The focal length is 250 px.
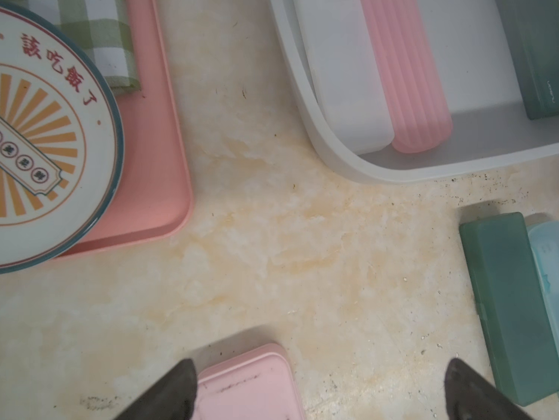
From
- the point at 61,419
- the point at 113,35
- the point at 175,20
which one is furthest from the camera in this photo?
the point at 175,20

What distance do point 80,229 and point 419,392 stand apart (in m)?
0.36

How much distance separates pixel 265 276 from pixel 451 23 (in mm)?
370

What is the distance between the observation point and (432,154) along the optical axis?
0.895 feet

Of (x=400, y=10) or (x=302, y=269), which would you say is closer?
(x=302, y=269)

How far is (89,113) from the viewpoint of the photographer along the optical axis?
0.813ft

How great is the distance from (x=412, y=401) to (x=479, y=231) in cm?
19.0

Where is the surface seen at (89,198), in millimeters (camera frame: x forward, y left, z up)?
(240, 160, 8)

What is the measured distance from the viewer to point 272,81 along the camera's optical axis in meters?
0.29

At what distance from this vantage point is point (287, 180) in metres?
0.27

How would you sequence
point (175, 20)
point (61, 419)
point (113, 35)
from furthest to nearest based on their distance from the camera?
1. point (175, 20)
2. point (113, 35)
3. point (61, 419)

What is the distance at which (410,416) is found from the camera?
0.24 m

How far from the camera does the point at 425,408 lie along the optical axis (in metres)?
0.24

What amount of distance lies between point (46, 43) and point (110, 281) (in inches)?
7.58

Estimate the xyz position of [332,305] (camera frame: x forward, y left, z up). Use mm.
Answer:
(255, -58, -94)

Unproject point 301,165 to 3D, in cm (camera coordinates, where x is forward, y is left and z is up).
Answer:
(27.5, -2.7, 4.4)

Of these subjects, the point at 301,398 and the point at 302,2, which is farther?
the point at 302,2

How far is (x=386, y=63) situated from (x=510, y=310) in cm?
29.2

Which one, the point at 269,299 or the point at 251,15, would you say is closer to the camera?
the point at 269,299

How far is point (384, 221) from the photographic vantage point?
27.1 cm

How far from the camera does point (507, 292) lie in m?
0.24

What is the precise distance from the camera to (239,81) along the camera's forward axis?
28.5 centimetres

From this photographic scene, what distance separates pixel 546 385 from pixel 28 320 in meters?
0.53
